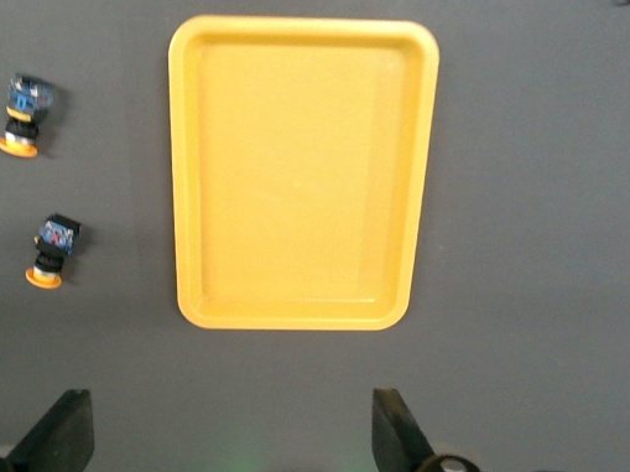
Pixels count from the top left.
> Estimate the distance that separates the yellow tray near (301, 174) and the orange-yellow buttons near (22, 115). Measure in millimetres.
about 294 mm
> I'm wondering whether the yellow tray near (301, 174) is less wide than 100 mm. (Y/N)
N
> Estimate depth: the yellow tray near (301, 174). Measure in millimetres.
about 530 mm
